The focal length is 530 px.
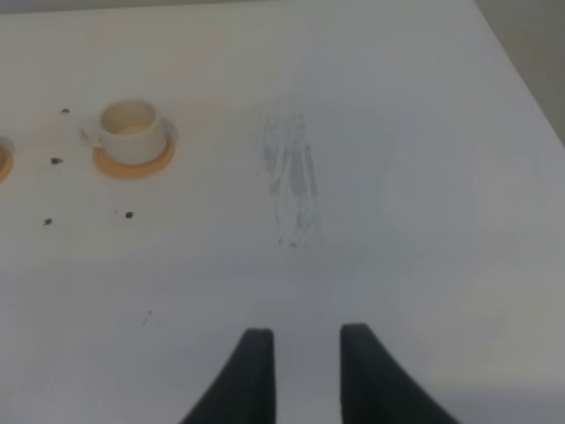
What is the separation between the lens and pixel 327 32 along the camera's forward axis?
0.62m

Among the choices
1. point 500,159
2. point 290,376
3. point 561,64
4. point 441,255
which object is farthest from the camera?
point 561,64

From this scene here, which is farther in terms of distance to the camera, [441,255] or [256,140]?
[256,140]

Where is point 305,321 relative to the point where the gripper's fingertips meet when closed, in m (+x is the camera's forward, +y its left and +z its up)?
(0.260, -0.013, -0.045)

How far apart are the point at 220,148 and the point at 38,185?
162 mm

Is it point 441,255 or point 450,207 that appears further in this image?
point 450,207

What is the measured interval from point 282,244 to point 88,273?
15.0cm

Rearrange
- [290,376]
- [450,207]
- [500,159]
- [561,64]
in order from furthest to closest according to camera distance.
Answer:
1. [561,64]
2. [500,159]
3. [450,207]
4. [290,376]

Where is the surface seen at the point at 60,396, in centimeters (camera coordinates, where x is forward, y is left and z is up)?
(34.8, 14.3, -11.7)

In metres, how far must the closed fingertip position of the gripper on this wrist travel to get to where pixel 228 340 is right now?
0.26

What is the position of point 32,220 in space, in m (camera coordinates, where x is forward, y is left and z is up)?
(0.444, 0.205, -0.004)

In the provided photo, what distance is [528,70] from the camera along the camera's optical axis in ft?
1.92

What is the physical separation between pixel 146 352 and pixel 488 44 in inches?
19.23

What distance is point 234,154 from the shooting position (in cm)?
49.3

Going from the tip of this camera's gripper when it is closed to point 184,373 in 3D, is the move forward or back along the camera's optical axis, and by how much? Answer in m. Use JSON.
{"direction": "back", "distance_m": 0.025}

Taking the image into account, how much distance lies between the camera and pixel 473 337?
370 mm

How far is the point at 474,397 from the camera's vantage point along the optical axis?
0.278ft

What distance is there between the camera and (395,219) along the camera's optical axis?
43.9 centimetres

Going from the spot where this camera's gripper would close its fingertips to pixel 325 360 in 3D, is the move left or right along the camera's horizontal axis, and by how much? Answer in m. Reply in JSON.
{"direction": "right", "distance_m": 0.026}

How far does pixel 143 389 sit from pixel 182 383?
281 millimetres

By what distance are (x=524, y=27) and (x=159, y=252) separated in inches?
18.87

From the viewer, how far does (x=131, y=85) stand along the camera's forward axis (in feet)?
1.85

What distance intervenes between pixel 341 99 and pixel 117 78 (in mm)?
238

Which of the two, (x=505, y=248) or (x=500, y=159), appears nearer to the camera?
(x=505, y=248)

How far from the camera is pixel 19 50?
606mm

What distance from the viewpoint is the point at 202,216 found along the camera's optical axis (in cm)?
44.4

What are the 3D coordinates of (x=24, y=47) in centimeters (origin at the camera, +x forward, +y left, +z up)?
(61.2, 29.2, 19.2)
